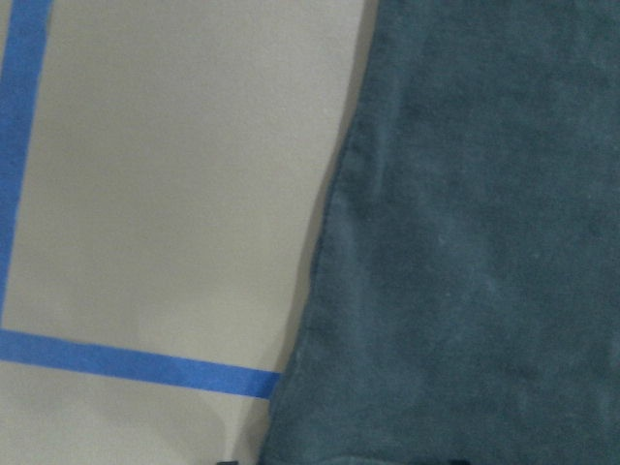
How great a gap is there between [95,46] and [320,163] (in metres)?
0.074

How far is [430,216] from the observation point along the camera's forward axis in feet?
0.501

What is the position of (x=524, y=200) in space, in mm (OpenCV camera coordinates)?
(75, -12, 158)

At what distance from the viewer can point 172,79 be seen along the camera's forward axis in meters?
0.134

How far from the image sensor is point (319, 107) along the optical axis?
14.2 cm

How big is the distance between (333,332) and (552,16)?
0.419 ft

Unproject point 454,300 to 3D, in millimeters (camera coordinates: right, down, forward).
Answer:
(51, 23, 159)

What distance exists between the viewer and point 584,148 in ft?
0.520

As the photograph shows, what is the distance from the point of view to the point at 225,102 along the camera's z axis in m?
0.137

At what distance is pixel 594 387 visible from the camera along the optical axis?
17.5 cm

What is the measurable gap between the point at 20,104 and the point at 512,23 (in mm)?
154

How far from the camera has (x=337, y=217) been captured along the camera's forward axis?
0.147 meters

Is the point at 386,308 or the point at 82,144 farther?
the point at 386,308

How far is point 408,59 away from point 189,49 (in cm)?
6.7

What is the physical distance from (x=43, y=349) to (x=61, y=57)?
0.089 m

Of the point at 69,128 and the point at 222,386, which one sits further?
the point at 222,386

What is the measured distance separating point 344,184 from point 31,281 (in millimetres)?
101

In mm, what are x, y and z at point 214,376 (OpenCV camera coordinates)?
(-32, 48, 152)

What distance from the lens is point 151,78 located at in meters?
0.133

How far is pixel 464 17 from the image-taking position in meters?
0.144
